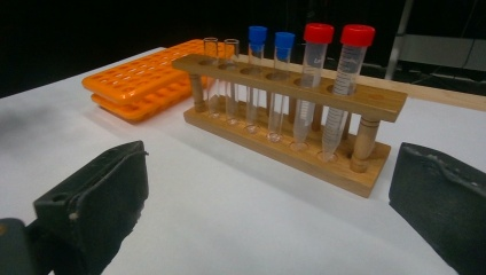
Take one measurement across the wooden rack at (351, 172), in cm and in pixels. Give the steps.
True size ≈ 22.9 cm
Edges: (194, 107), (388, 145)
Size in the image = √((388 - 194)² + (145 - 107)²) = 198 px
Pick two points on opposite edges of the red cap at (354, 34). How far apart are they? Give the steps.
True size ≈ 2.1 cm
Edges: (341, 33), (373, 37)
Size in the image = √((373 - 341)² + (37 - 33)²) = 32 px
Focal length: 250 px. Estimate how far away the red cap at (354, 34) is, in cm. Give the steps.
Depth = focal length · true size / size in the image = 250 · 2.1 / 32 = 16.4 cm
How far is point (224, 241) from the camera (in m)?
0.193
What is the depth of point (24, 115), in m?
0.401
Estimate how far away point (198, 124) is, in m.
0.326
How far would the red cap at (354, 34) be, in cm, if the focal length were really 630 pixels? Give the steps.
Depth = focal length · true size / size in the image = 630 · 2.1 / 32 = 41.3 cm
